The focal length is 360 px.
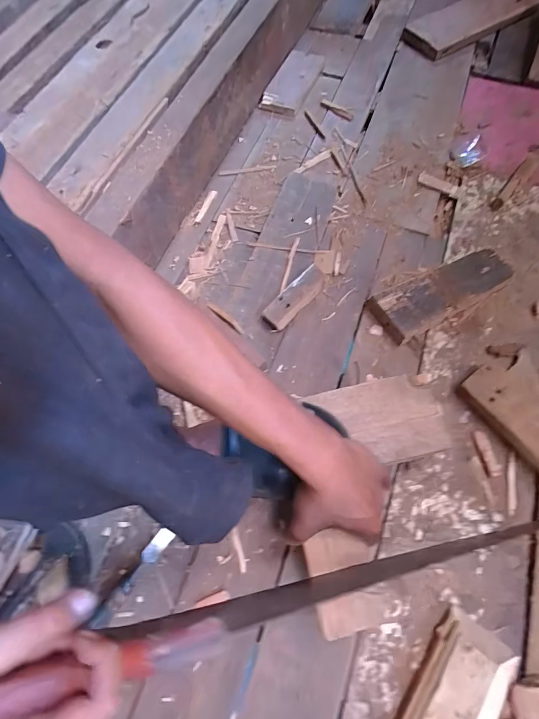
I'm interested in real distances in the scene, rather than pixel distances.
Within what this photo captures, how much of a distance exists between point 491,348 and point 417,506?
0.262 metres

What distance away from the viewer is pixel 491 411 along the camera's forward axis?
1.590 feet

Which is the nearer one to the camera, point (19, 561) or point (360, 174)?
point (19, 561)

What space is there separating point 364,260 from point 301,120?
1.236 feet

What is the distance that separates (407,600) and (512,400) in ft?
0.945

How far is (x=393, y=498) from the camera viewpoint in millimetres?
481

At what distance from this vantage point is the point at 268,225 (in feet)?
2.182

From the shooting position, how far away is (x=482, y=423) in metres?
0.509

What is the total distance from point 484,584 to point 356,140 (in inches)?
30.59

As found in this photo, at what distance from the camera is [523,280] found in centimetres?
59.6

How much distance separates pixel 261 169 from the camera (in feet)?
2.371

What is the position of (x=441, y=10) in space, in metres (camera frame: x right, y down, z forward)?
(0.416, -0.845, 0.883)

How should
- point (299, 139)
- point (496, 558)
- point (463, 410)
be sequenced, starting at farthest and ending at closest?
point (299, 139)
point (463, 410)
point (496, 558)

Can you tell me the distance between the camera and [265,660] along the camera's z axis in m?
0.417

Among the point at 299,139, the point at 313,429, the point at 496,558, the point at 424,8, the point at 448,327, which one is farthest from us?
the point at 424,8

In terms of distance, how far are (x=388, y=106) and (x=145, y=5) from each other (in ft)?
1.802

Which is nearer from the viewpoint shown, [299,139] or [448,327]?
[448,327]

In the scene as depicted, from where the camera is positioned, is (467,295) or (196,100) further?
(196,100)

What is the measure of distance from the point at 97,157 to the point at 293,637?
0.723 metres

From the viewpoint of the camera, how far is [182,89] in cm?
64.9

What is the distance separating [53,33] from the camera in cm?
76.5

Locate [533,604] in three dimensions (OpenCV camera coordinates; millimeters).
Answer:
(309, 287, 426)

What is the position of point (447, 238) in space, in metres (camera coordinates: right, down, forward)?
(0.318, -0.217, 0.653)
